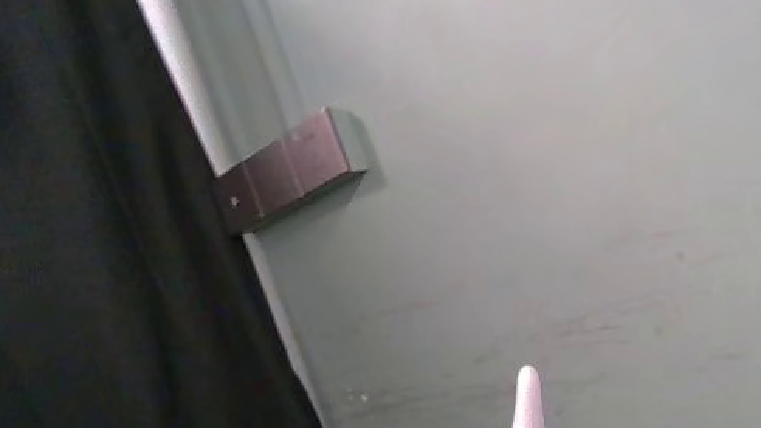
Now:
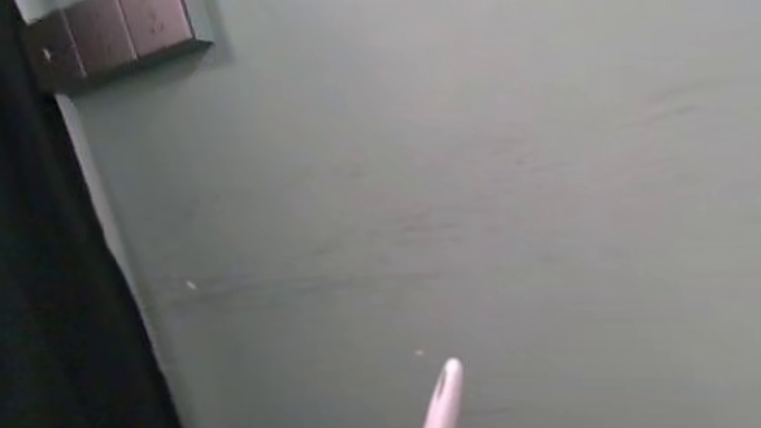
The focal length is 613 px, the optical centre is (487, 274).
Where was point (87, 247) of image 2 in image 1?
[273, 367]
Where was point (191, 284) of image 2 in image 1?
[364, 397]
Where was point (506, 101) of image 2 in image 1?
[658, 194]
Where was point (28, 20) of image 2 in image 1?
[219, 175]
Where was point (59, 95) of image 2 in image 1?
[245, 234]
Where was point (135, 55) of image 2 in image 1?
[302, 192]
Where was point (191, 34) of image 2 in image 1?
[347, 167]
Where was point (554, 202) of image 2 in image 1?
[724, 296]
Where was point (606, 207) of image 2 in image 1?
out of view
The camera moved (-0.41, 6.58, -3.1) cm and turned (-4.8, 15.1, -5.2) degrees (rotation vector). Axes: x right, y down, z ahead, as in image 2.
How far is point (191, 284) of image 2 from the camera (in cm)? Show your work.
In image 1: (364, 397)
Lens distortion: small
Corrected for the turn = (364, 397) rotated by (4.8, -15.1, 5.2) degrees = (176, 333)
Parallax in y = 333 − 284 = 49 px
Pixels from centre = 333 − 274 = 59 px
Depth = (focal length × move down − pixels from centre × move ahead) ÷ parallax = (613 × 6.58 − 59 × (-3.1)) ÷ 49 = (4033.54 − (-182.9)) ÷ 49 = 4216.44 ÷ 49 = 86.0 cm
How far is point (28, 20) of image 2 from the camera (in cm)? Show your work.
In image 1: (219, 175)
Lens distortion: small
Corrected for the turn = (219, 175) rotated by (4.8, -15.1, 5.2) degrees = (3, 62)
Parallax in y = 62 − 20 = 42 px
Pixels from centre = 62 − 274 = -212 px
Depth = (focal length × move down − pixels from centre × move ahead) ÷ parallax = (613 × 6.58 − (-212) × (-3.1)) ÷ 42 = (4033.54 − 657.2) ÷ 42 = 3376.34 ÷ 42 = 80.4 cm
